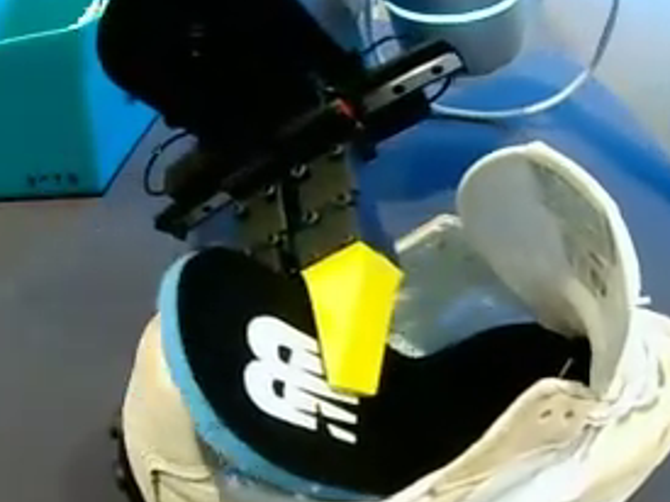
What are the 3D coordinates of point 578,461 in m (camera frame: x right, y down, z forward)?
(0.092, 0.077, 0.167)

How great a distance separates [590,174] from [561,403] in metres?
0.440

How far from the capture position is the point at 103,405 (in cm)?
24.0

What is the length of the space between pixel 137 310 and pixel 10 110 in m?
0.204

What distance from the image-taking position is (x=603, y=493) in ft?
0.590

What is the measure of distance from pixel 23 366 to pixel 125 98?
0.247 m

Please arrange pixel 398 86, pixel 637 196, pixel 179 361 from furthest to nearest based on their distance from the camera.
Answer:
pixel 637 196 > pixel 398 86 > pixel 179 361

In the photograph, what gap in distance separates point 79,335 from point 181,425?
176mm

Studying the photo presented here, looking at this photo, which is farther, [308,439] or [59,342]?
[59,342]

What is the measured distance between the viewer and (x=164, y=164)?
1.403 feet

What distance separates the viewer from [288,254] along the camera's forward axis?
0.167 metres

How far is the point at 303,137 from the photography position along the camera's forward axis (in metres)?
0.178

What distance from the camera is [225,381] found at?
0.357ft

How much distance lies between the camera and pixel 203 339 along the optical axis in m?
0.111

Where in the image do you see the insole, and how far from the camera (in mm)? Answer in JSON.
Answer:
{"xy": [274, 388], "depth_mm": 119}

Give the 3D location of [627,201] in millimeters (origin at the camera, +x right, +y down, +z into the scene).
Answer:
(296, -64, 471)

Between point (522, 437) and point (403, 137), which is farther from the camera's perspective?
point (403, 137)

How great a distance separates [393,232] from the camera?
0.373 metres

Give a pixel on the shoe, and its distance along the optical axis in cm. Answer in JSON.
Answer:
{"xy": [488, 459], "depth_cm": 13.5}
